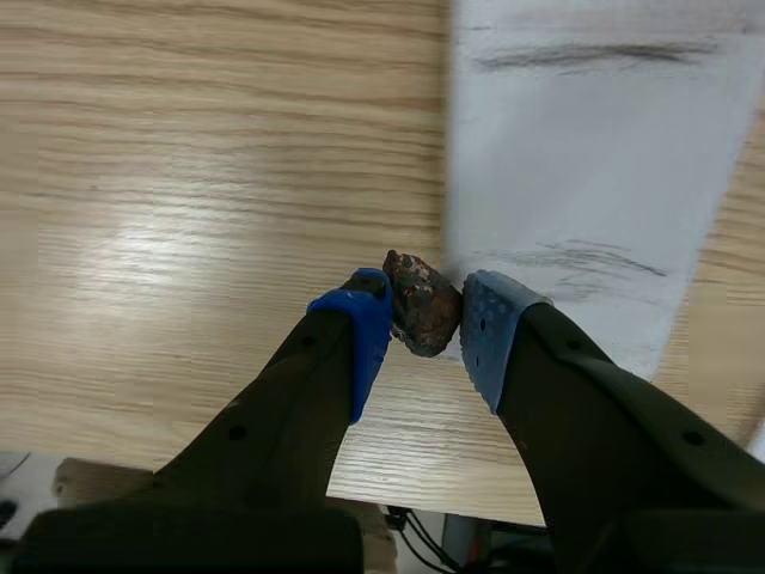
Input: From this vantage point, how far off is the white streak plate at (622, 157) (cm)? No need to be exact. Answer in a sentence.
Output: The estimated depth of the white streak plate at (622, 157) from the camera is 10 cm.
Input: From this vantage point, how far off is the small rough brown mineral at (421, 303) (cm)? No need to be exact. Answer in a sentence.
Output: The estimated depth of the small rough brown mineral at (421, 303) from the camera is 13 cm.
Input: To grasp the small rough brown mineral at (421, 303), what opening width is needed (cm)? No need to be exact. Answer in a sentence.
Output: The real width of the small rough brown mineral at (421, 303) is roughly 2 cm.
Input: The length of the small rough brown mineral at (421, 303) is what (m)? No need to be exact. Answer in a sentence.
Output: The object referred to as the small rough brown mineral at (421, 303) is roughly 0.03 m long.
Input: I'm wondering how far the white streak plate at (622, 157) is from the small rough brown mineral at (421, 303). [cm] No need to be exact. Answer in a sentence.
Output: The Euclidean distance from the small rough brown mineral at (421, 303) to the white streak plate at (622, 157) measures 6 cm.
